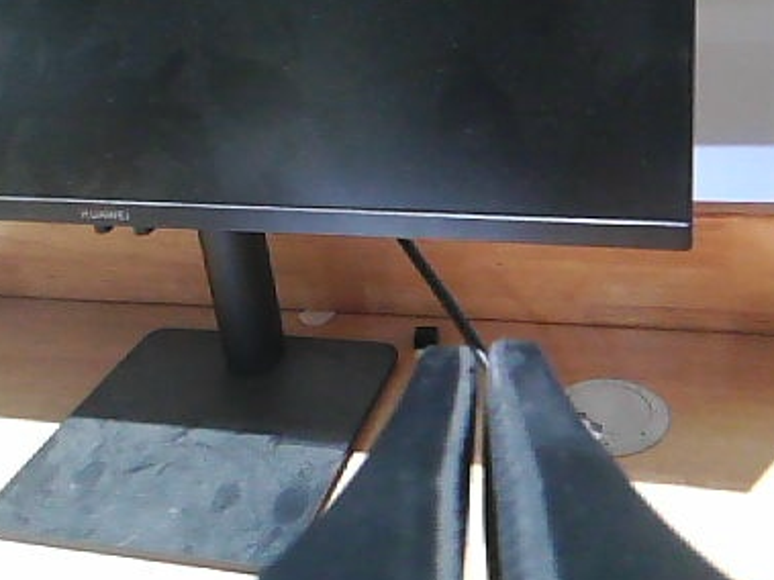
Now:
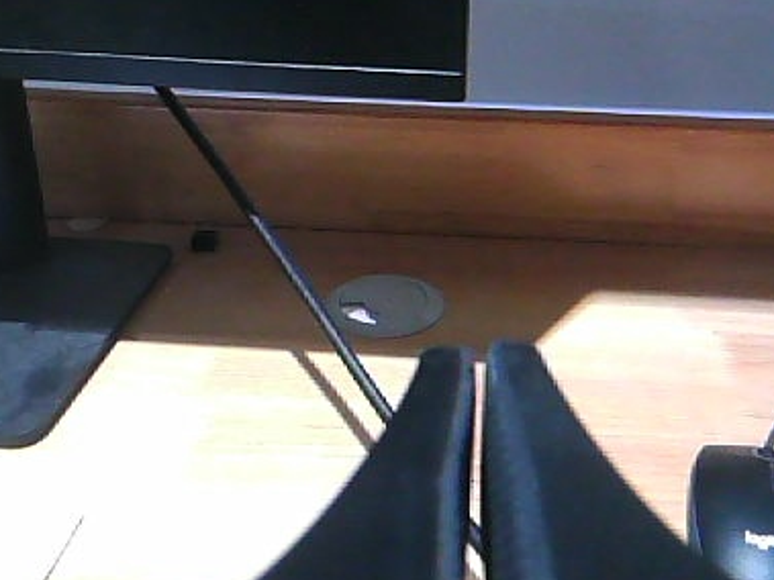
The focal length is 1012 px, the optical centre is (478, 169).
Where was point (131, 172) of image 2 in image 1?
[356, 269]
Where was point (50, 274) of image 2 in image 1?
[288, 379]
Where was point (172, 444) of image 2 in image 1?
hidden
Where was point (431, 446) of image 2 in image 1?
on the gripper
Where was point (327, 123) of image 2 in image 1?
hidden
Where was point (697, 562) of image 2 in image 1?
on the gripper
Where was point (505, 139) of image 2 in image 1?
[726, 235]
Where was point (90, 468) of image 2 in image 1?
out of view
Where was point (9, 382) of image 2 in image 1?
[259, 504]
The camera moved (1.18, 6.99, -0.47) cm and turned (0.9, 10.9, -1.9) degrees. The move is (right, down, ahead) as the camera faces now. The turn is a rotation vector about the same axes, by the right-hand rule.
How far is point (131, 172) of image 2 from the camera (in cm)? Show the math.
Match in image 1: (356, 269)
Lens distortion: small
Without the rotation = (356, 269) rotated by (-0.9, -10.9, 1.9) degrees = (149, 282)
Parallax in y = 282 - 172 = 110 px
Pixels from centre = 282 - 169 = 113 px
Depth = (focal length * move down - pixels from centre * move ahead) / parallax = (1012 * 6.99 - 113 * (-0.47)) / 110 = (7073.88 - (-53.11)) / 110 = 7126.99 / 110 = 64.8 cm
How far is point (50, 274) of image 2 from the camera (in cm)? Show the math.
Match in image 1: (288, 379)
Lens distortion: small
Without the rotation = (288, 379) rotated by (-0.9, -10.9, 1.9) degrees = (70, 398)
Parallax in y = 398 - 274 = 124 px
Pixels from centre = 398 - 169 = 229 px
Depth = (focal length * move down - pixels from centre * move ahead) / parallax = (1012 * 6.99 - 229 * (-0.47)) / 124 = (7073.88 - (-107.63)) / 124 = 7181.51 / 124 = 57.9 cm
